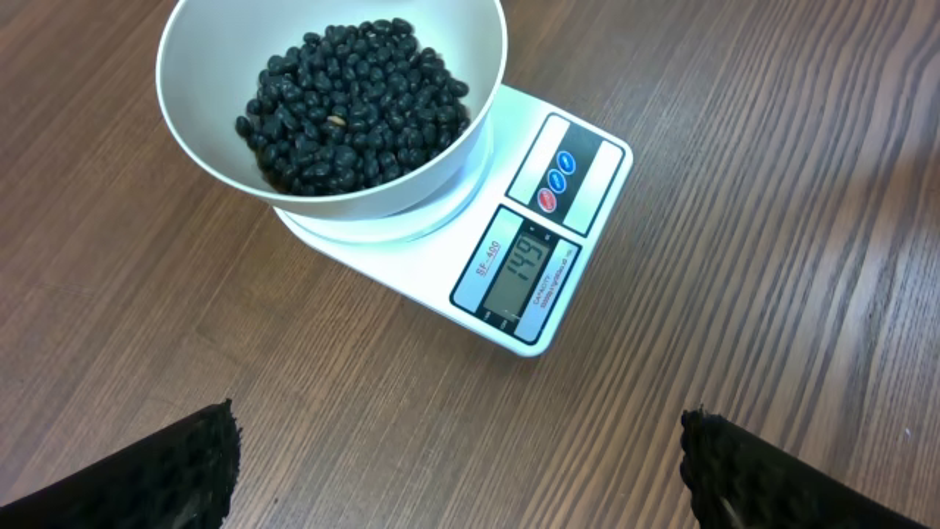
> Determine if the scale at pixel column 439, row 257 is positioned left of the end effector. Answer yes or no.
yes
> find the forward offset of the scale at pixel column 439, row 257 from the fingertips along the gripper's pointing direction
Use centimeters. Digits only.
18.0
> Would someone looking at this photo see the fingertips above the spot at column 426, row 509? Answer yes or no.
yes
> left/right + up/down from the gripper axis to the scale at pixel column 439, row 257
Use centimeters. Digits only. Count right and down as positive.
-1.8, 4.5
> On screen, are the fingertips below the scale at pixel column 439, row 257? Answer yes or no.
yes
